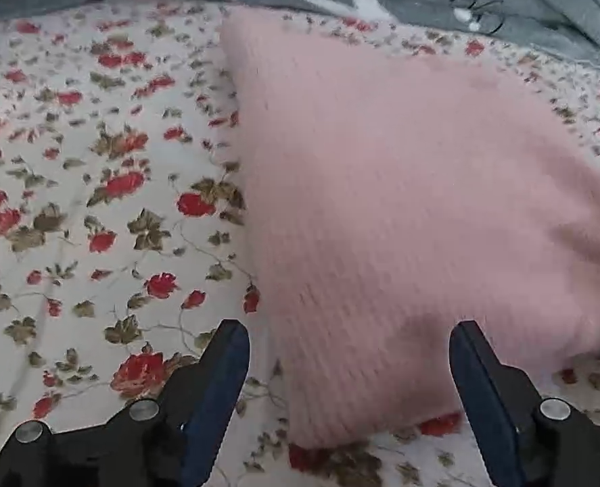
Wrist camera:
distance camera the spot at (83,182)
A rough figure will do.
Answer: approximately 21 cm
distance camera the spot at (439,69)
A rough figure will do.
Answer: approximately 25 cm
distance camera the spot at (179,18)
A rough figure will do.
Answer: approximately 35 cm
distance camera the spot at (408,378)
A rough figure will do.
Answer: approximately 12 cm
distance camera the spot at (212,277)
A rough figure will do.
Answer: approximately 18 cm
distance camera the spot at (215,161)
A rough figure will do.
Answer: approximately 23 cm
